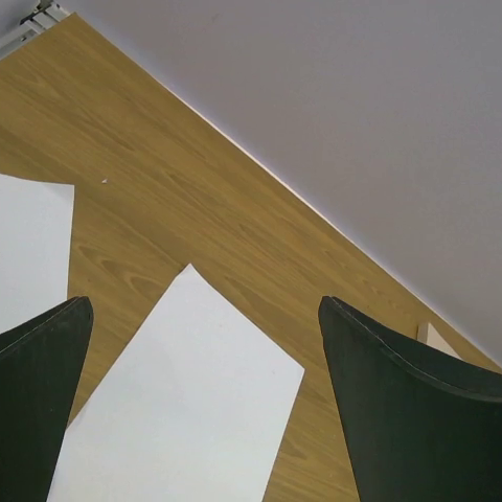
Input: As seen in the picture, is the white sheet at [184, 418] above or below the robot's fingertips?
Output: below
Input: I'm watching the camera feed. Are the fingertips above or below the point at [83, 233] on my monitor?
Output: below
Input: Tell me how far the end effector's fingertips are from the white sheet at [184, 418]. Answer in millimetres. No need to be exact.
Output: 300
